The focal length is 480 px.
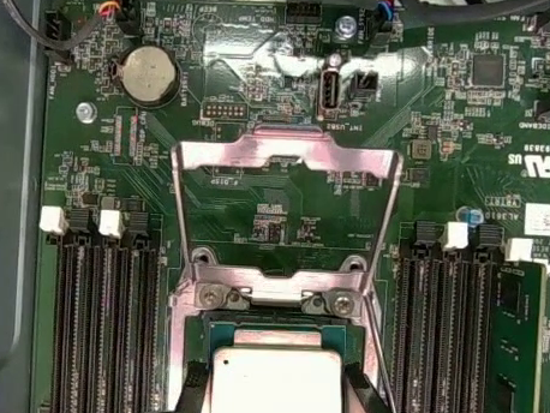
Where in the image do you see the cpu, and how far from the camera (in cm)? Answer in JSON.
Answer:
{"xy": [276, 408], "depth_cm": 14.8}

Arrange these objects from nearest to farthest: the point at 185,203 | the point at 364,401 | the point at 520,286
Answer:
the point at 364,401
the point at 520,286
the point at 185,203

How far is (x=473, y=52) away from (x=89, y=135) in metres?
0.145

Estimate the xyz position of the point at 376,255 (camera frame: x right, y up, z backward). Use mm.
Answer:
(37, -18, -174)

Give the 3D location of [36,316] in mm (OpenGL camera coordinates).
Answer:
(-89, -41, -172)

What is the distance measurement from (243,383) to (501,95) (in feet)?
0.447

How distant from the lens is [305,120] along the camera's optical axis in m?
0.177

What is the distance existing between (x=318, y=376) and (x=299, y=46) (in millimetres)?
116

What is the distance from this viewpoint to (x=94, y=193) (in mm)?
176

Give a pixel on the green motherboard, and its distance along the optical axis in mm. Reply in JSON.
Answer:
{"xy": [434, 102], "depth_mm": 177}

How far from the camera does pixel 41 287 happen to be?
0.172 m

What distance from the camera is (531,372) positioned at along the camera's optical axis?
14.4cm

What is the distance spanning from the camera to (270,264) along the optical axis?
17.5 centimetres

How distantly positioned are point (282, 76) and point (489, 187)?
8.6cm

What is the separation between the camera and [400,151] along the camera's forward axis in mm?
177

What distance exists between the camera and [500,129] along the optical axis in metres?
0.177

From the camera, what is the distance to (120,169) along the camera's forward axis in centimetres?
17.6

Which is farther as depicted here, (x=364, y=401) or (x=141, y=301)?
(x=141, y=301)

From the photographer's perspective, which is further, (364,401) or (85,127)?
(85,127)
